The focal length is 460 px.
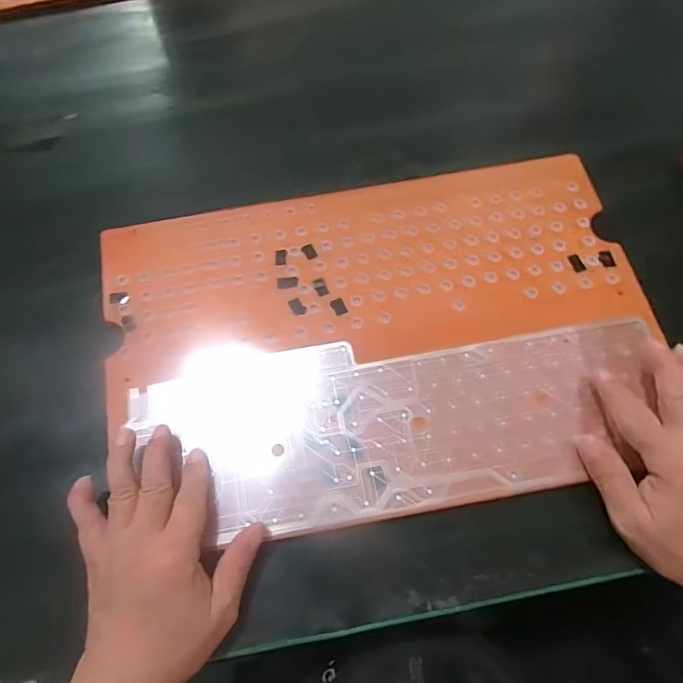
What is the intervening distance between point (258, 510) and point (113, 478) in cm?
9.9

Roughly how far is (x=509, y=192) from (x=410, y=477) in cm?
26.9

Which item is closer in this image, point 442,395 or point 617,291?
point 442,395

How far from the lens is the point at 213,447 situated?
330 millimetres

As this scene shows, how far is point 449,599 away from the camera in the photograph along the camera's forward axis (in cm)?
30.5

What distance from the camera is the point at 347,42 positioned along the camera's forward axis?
0.56 metres

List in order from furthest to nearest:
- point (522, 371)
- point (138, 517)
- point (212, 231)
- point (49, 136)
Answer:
point (49, 136)
point (212, 231)
point (522, 371)
point (138, 517)

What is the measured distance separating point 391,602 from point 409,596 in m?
0.01

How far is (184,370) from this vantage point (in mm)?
352

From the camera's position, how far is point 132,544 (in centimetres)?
26.8

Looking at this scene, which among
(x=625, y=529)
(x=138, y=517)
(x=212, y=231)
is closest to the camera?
(x=138, y=517)

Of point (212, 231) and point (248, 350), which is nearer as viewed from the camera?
point (248, 350)

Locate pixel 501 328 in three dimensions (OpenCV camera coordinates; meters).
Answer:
(0.126, -0.009, 0.379)

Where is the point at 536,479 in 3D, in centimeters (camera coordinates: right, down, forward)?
(13.7, 9.8, 33.2)

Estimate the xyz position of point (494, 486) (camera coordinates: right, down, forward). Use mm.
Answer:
(107, 103, 329)

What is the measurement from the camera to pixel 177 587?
0.25m

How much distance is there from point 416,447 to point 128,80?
1.534 ft

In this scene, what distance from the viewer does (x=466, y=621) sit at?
1.192 ft

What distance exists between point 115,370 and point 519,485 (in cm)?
31.2

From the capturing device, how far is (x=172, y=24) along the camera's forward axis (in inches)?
20.01

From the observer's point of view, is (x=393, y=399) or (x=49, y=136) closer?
(x=393, y=399)

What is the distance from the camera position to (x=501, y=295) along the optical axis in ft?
1.28

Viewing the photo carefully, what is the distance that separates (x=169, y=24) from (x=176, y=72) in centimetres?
5.2
